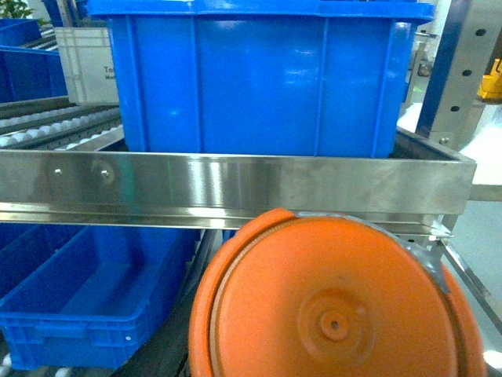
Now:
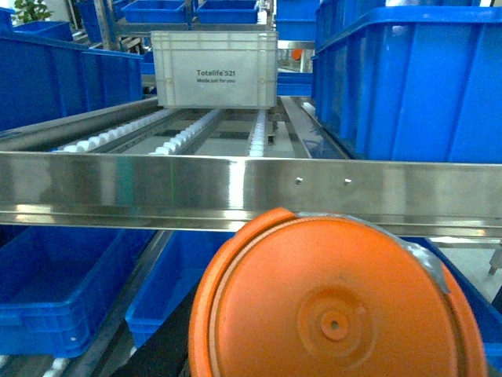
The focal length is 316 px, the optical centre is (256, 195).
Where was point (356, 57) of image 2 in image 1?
hidden
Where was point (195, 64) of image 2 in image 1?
[102, 60]
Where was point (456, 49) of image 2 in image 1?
[176, 41]
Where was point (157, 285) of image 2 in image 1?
[48, 279]
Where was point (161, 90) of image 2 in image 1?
[71, 87]
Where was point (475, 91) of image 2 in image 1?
[208, 82]
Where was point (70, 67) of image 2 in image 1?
out of view
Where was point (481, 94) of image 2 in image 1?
[214, 85]
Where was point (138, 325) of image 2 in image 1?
[0, 318]
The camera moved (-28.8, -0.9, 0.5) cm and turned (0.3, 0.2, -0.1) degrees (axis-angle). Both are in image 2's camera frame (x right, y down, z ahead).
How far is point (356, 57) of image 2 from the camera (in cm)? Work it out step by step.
Same point in image 1: hidden, so can't triangulate
Depth ≈ 41.5 cm
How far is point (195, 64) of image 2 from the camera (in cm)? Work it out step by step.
Same point in image 1: (102, 60)
Lens distortion: small
Corrected for the turn = (102, 60) rotated by (-0.3, -0.2, 0.1) degrees = (101, 61)
Shift in x = 101 - 195 = -94 px
Pixels from centre = 101 - 256 = -155 px
Depth = (focal length · move right - pixels from centre · move ahead) / shift = (316 · (-28.8) - (-155) · 0.5) / (-94) = (-9100.8 - (-77.5)) / (-94) = -9023.3 / (-94) = 96.0 cm
